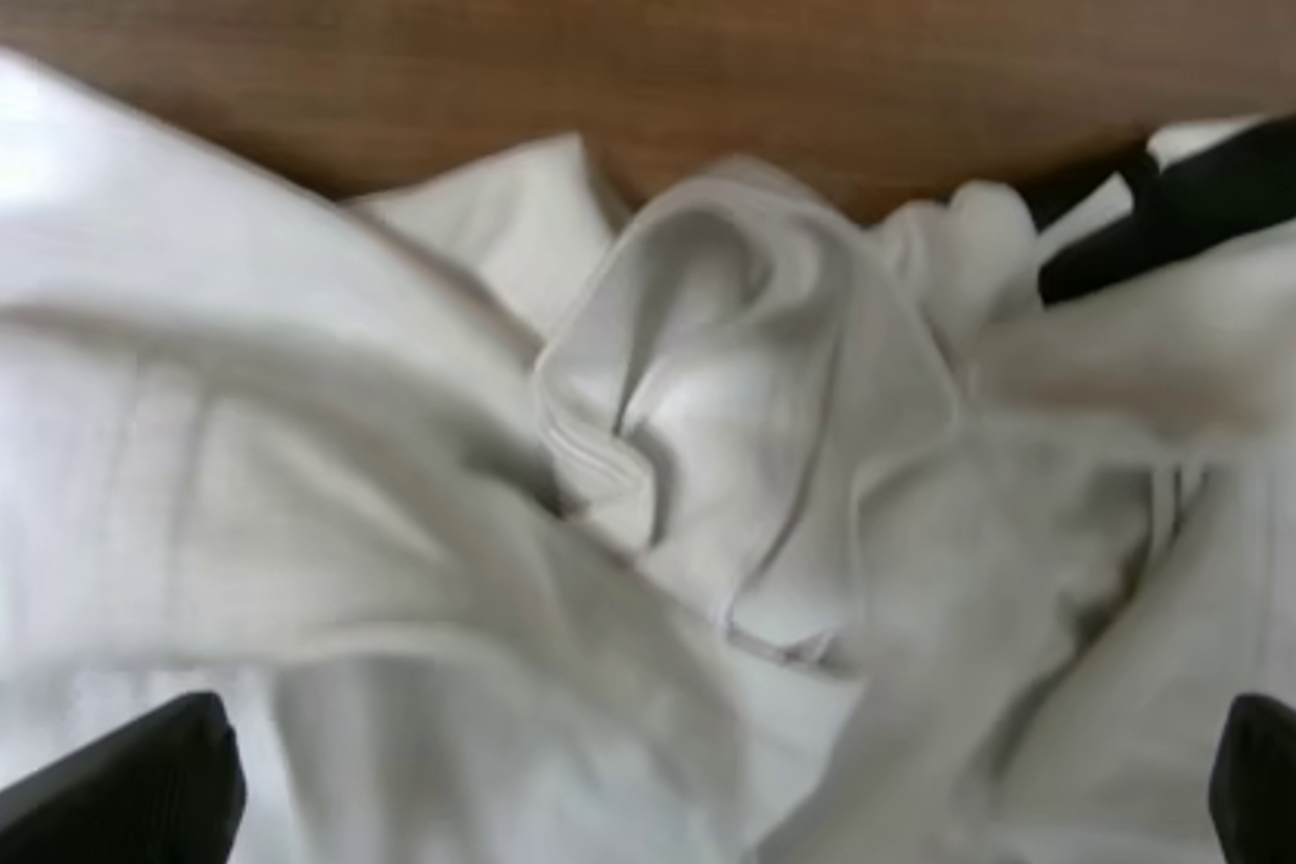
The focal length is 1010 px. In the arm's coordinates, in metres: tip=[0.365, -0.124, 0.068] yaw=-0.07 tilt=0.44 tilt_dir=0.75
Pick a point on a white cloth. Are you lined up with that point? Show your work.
White cloth: at (626, 523)
Spot straight below the gripper: (613, 567)
Gap right in the picture: about 0.002 m
Gap up in the picture: about 0.007 m
Picture right, in the arm's axes = (cos(yaw), sin(yaw)) = (cos(-0.07), sin(-0.07)) = (0.998, -0.070)
Picture up, in the arm's axes = (-sin(yaw), cos(yaw)) = (0.070, 0.998)
Move = gap right * picture right + gap up * picture up = 0.002 * (0.998, -0.070) + 0.007 * (0.070, 0.998) = (0.002, 0.007) m
Target = tip + move = (0.365, -0.124) + (0.002, 0.007) = (0.367, -0.117) m
Distance to move = sqrt(0.002^2 + 0.007^2) = 0.007 m
Lined up (within 0.02 m)? 0.007 < 0.02, so yes
